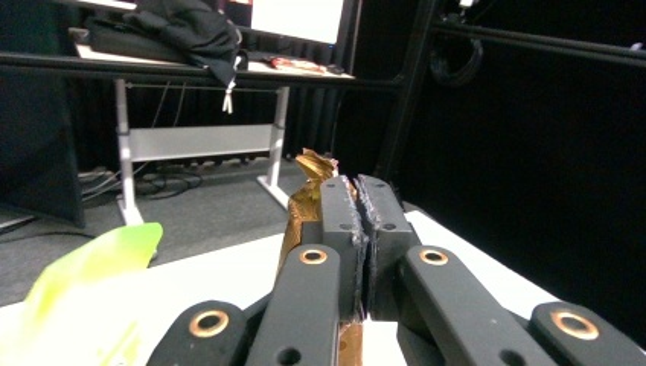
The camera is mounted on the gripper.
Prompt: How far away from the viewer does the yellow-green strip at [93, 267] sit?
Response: I'd say 13 centimeters.

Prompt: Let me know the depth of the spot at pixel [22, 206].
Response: Around 121 centimeters.

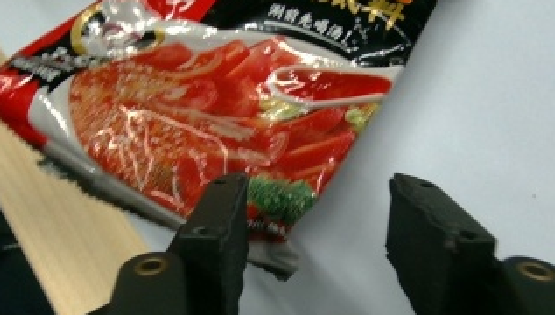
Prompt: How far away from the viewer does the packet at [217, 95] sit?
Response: I'd say 16 centimeters.

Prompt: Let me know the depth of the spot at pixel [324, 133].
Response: Around 14 centimeters.

